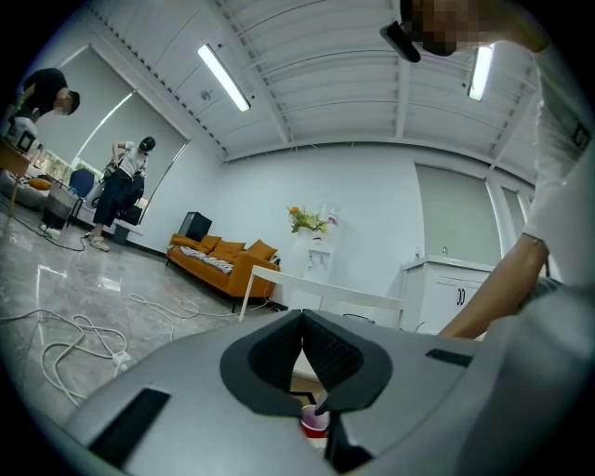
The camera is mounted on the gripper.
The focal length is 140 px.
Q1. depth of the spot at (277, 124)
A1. approx. 1.963m

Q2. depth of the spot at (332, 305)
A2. approx. 1.408m

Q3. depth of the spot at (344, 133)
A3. approx. 2.044m

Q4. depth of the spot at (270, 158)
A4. approx. 2.643m

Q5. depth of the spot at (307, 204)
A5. approx. 1.940m

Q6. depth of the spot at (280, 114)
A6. approx. 1.923m

